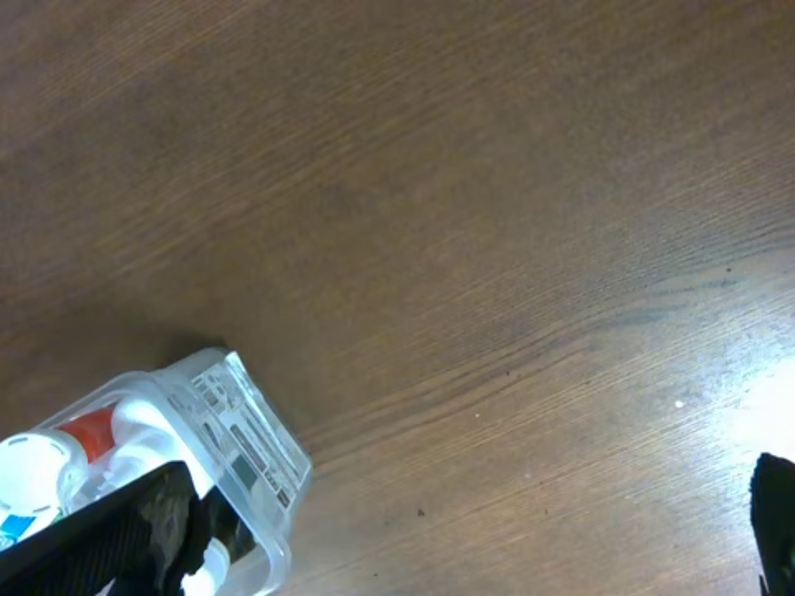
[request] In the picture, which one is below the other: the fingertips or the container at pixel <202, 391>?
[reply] The fingertips appear below the container at pixel <202, 391> in the picture.
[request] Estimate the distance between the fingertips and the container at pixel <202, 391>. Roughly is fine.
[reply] Something like 23 cm.
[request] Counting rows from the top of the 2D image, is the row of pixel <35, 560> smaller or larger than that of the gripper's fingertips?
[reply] The row number is larger for pixel <35, 560>.
